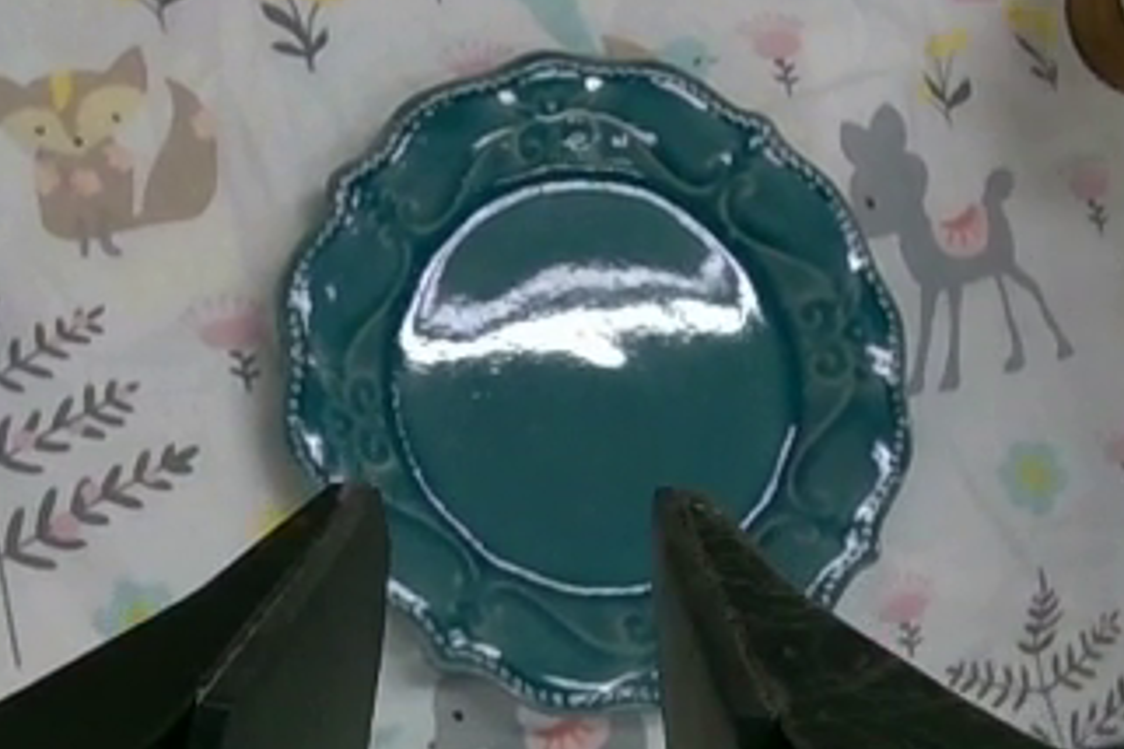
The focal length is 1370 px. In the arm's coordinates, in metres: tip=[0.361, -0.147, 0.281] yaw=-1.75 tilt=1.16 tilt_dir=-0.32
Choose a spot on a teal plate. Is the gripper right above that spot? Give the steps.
Teal plate: pixel (579, 299)
Going straight down, the gripper lands at: (269, 631)
Gap right in the picture ≈ 0.092 m
Gap up in the picture ≈ 0.104 m
Picture right, in the arm's axes = (cos(yaw), sin(yaw)) = (cos(-1.75), sin(-1.75)) = (-0.178, -0.984)
Picture up, in the arm's axes = (-sin(yaw), cos(yaw)) = (0.984, -0.178)
Move = gap right × picture right + gap up × picture up = 0.092 × (-0.178, -0.984) + 0.104 × (0.984, -0.178) = (0.086, -0.109) m
Target = tip + move = (0.361, -0.147) + (0.086, -0.109) = (0.447, -0.256) m
Distance to move = √(0.086² + (-0.109)²) = 0.139 m
Lined up (within 0.02 m)? 0.139 ≥ 0.02, so no
